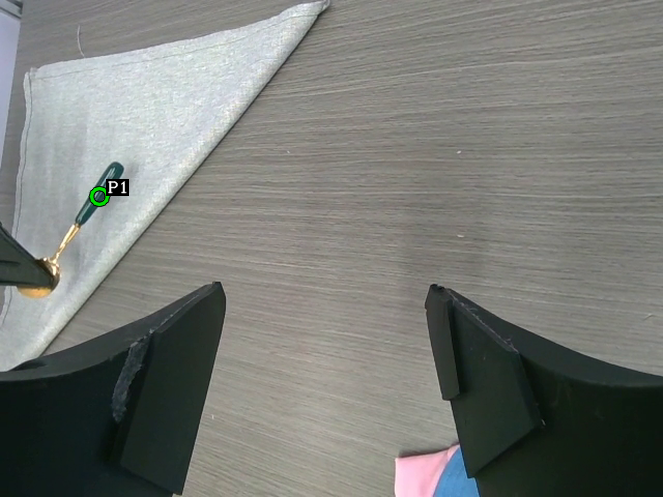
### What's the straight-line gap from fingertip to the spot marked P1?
Roughly 41.2 centimeters.

